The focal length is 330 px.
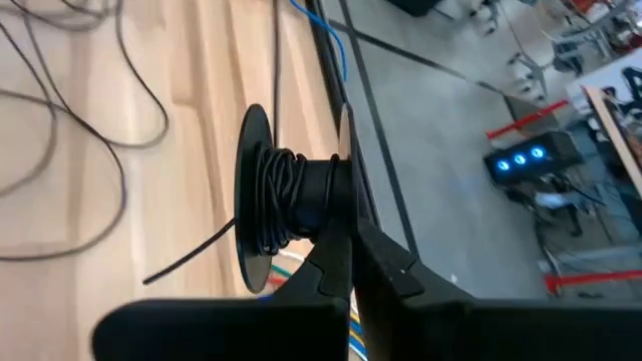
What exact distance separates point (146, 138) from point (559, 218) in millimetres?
3765

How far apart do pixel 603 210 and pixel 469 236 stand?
1.482 m

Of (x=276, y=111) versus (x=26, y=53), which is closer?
(x=26, y=53)

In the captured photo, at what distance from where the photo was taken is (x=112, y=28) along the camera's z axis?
33.6 centimetres

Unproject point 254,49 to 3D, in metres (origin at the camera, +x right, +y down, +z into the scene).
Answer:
(-0.090, -0.177, 0.443)

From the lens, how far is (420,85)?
2427mm

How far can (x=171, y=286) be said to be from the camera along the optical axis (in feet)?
0.931

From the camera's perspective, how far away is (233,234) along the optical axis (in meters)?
0.344

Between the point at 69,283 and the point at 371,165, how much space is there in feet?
5.300

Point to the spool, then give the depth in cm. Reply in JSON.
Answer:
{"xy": [286, 196], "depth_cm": 11.6}

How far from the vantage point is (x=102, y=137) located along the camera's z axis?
29.4 cm

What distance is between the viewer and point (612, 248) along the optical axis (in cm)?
258.7

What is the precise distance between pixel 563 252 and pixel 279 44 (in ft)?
11.207

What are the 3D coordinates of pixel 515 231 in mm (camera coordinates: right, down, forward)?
(1546, 421, 2534)

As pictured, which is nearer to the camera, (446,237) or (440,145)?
(446,237)

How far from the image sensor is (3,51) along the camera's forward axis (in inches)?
10.75

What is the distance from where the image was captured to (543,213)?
294.9cm

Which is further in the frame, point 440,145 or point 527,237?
point 527,237
